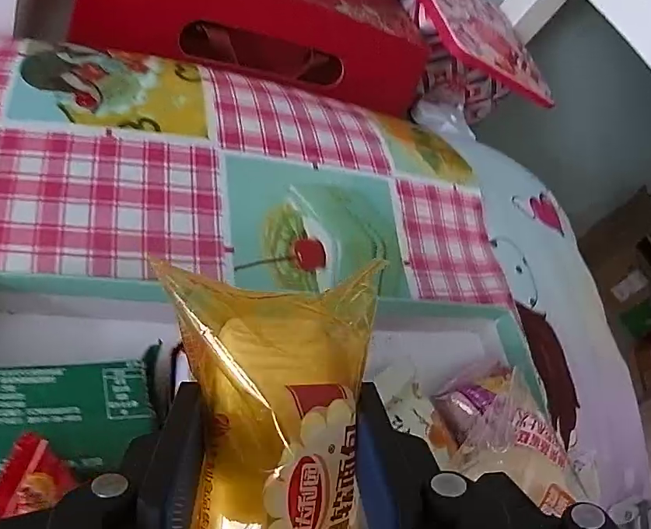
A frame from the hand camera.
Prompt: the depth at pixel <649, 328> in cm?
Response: about 146.7 centimeters

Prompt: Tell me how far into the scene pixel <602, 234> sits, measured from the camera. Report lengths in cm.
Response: about 146.0 centimeters

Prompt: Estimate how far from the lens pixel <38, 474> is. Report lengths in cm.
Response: about 11.5 centimeters

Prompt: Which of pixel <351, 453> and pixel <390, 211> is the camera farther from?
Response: pixel <390, 211>

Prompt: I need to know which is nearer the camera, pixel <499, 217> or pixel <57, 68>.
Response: pixel <57, 68>

